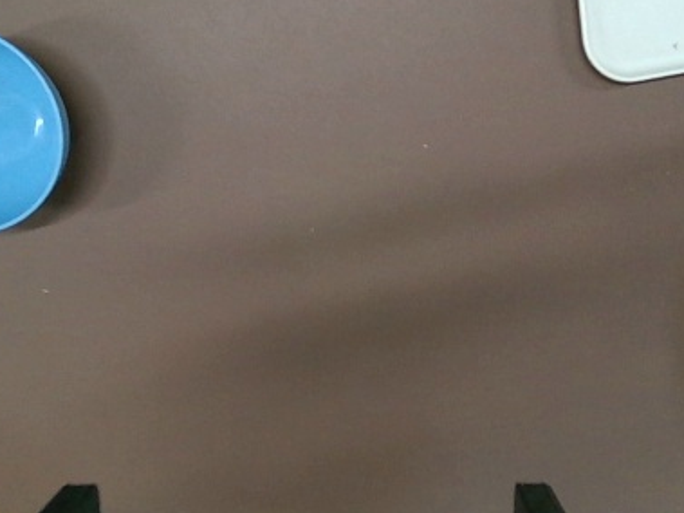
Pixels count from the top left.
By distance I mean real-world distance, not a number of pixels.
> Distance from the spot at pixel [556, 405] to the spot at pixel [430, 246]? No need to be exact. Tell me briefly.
Estimated: 163 mm.
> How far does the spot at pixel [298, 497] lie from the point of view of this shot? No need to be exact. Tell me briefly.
Maybe 567 mm.
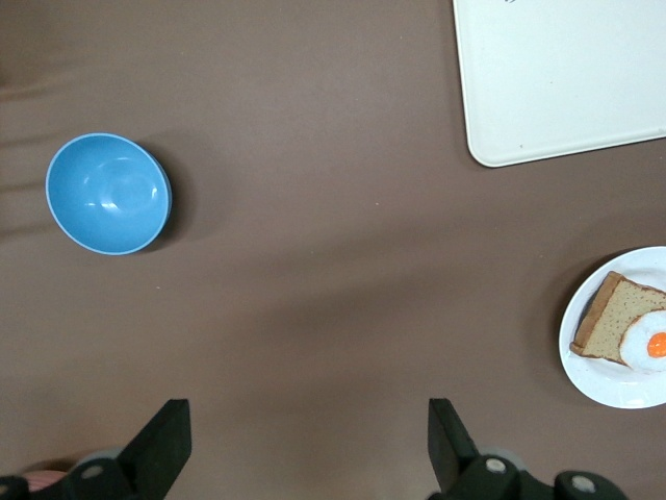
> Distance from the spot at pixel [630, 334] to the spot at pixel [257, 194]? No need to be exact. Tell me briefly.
Estimated: 497 mm.
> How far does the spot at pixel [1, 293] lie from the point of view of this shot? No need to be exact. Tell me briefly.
Maybe 521 mm.
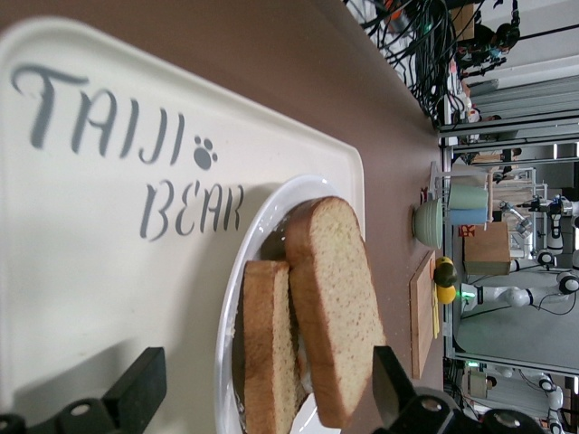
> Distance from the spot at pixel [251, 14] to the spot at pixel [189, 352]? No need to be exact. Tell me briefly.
Estimated: 233 mm.
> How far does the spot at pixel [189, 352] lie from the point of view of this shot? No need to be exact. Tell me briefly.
Maybe 194 mm.
